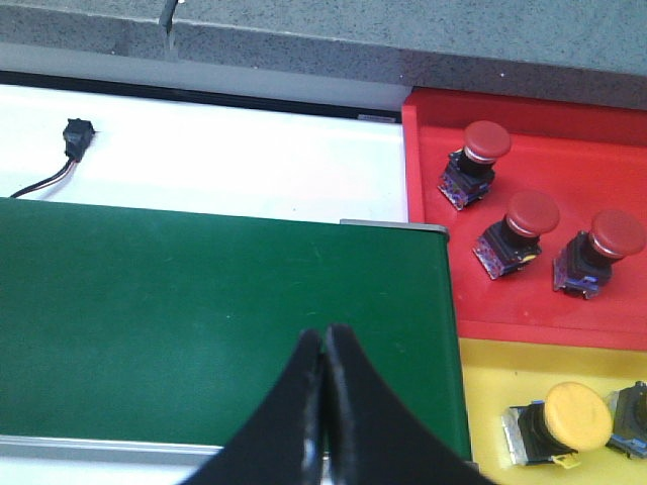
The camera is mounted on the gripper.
Operator: If you had to point to where the red button at [486, 136] isn't, would you point left or right of centre?
A. left
B. right
Robot: A
Operator: Turn this picture through a full turn: is the yellow button at [576, 413] then on the right or left of it?
A. left
B. right
Robot: B
Operator: In a left-right flipped copy of this image, is the red button at [486, 136] to the right or left of the gripper?
A. left
B. right
Robot: A
